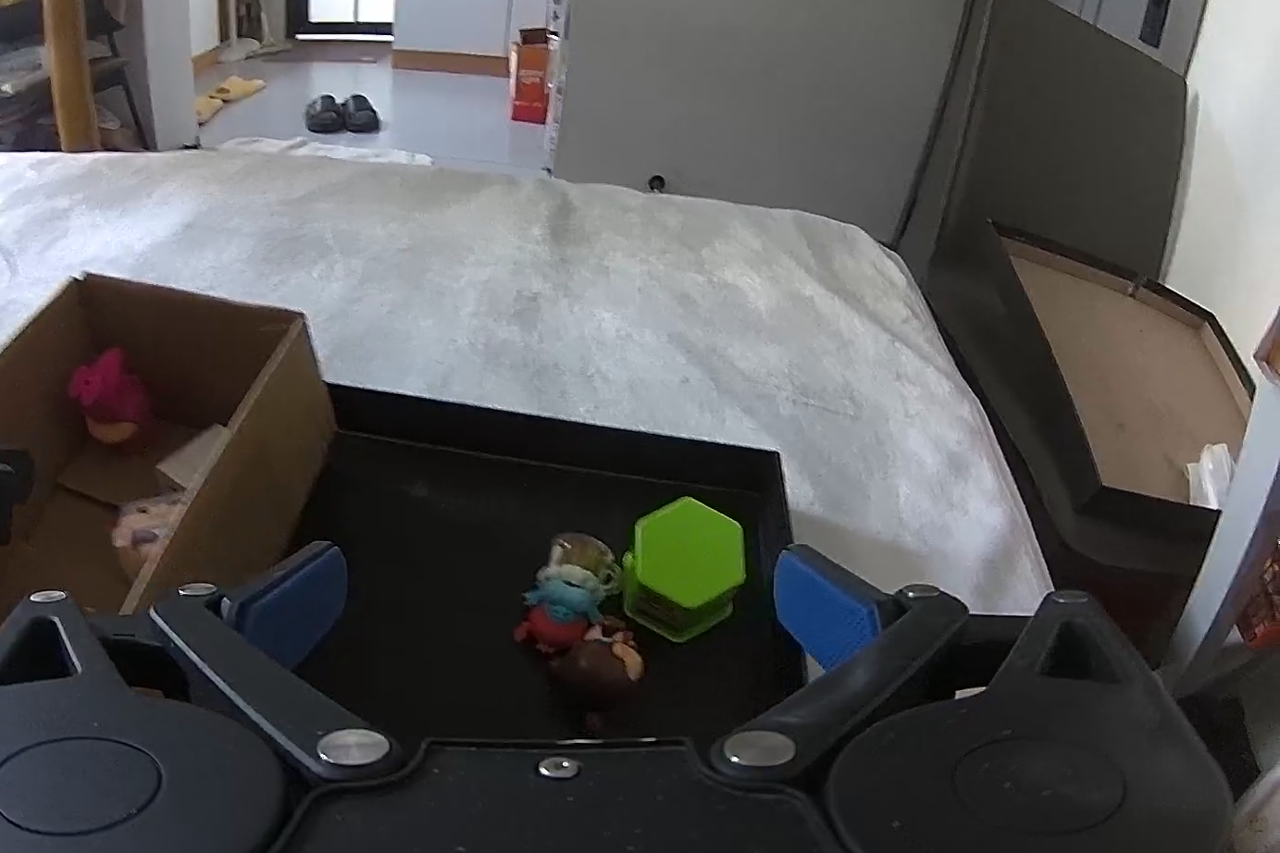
80 mm wide hole, the green hexagonal block pass or not
Return a boolean.

true

Which is closer to where the photo was taken from, the green hexagonal block or the cardboard box near (x=531, y=51)?

the green hexagonal block

